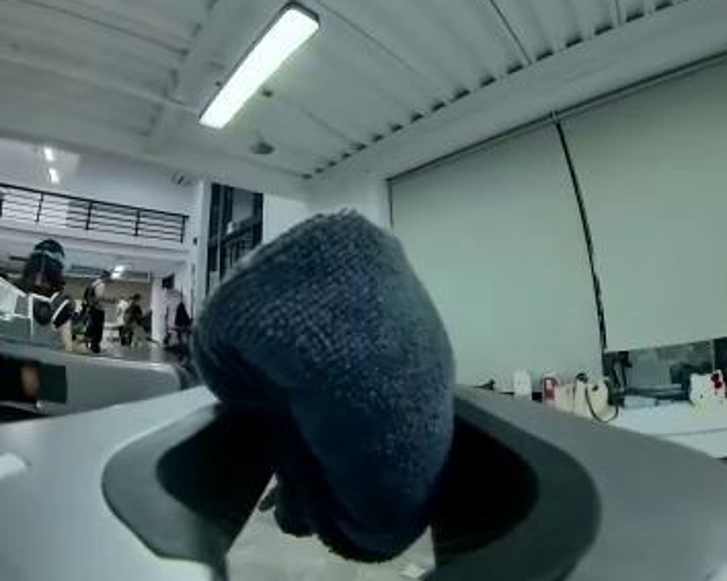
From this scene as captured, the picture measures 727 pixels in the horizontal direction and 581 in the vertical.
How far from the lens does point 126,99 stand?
185.6 centimetres

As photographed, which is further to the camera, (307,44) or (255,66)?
(307,44)

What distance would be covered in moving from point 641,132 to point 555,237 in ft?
3.274

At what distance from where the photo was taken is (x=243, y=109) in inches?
88.31

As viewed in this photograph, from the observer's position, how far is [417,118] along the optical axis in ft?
8.430

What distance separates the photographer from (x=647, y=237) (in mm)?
1643

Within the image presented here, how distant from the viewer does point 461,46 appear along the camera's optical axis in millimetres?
1683

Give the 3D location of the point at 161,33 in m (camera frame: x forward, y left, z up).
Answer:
(1.316, 1.287, 1.545)

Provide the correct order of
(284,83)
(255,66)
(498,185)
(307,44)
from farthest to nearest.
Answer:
(498,185) > (284,83) > (307,44) > (255,66)

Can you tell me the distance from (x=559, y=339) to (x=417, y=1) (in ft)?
8.144

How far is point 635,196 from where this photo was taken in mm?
1669

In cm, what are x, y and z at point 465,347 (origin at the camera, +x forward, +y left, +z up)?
(267.9, -87.8, -51.5)

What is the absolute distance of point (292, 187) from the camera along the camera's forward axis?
366.2 centimetres

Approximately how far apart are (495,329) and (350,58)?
7.780ft

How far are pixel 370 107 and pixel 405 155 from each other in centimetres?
57.3

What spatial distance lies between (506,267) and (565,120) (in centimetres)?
127.8

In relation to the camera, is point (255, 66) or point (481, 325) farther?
point (481, 325)

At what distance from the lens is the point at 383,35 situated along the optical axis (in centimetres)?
158.7

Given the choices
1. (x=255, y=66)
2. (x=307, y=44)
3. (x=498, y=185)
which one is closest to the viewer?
(x=255, y=66)

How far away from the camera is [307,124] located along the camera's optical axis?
2.563 m

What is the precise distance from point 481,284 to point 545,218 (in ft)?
2.449

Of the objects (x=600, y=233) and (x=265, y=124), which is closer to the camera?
(x=600, y=233)

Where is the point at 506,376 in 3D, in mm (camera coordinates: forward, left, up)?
(2427, -1145, -724)
